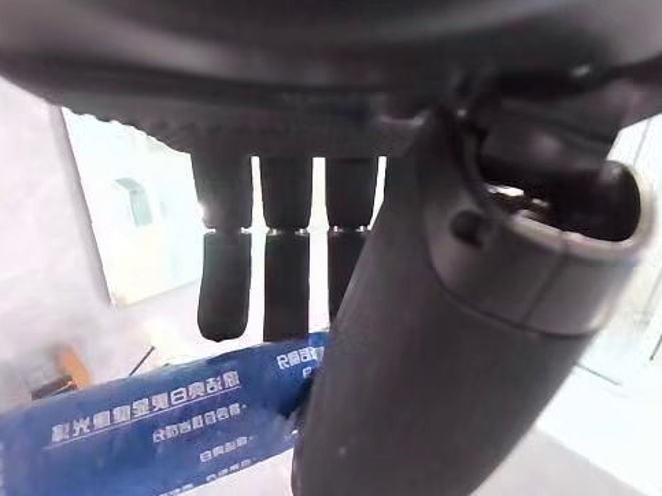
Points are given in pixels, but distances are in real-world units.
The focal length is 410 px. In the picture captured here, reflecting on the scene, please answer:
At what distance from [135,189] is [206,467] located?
0.37m

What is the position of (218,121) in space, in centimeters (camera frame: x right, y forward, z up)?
(-1.7, 6.3, 1.9)

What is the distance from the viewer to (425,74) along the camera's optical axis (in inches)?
2.01

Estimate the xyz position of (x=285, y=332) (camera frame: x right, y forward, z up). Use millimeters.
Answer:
(-16, 147, -30)

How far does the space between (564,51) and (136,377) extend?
11.4 centimetres

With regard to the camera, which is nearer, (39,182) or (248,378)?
(248,378)

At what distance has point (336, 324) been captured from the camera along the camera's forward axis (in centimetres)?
7.8

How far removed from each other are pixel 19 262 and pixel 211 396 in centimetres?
35.8

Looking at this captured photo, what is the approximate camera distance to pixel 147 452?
3.85 inches

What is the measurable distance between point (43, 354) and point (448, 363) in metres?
0.47

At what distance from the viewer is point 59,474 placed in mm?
90

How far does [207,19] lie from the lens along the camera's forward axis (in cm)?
4.6

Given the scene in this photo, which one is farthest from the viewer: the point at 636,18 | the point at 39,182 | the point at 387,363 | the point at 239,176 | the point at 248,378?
the point at 39,182

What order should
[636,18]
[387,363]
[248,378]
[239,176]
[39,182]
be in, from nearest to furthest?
1. [636,18]
2. [387,363]
3. [248,378]
4. [239,176]
5. [39,182]

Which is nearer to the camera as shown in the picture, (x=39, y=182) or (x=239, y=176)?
(x=239, y=176)

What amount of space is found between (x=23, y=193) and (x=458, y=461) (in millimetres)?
409

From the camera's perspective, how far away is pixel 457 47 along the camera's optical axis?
0.156 feet

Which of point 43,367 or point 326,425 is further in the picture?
point 43,367

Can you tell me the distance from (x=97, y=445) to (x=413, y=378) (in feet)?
0.26

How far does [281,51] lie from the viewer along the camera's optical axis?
0.159 ft

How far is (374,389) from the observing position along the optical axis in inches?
2.74

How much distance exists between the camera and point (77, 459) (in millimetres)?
93

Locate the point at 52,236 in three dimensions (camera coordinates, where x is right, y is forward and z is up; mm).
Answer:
(-255, 378, 10)
